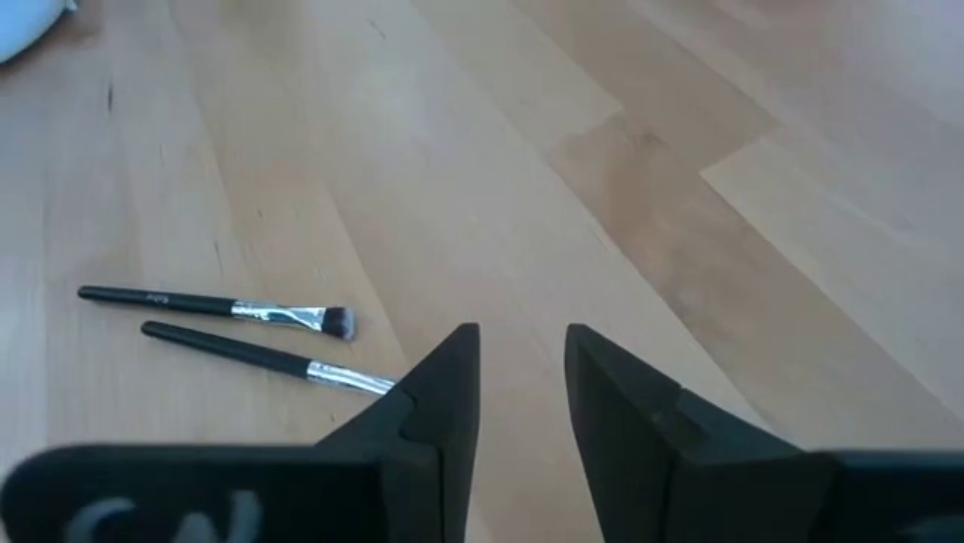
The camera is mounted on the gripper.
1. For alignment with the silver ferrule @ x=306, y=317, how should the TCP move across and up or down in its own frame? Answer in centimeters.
left: 8.1 and down: 3.1
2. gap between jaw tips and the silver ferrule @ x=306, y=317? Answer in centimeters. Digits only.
12.1
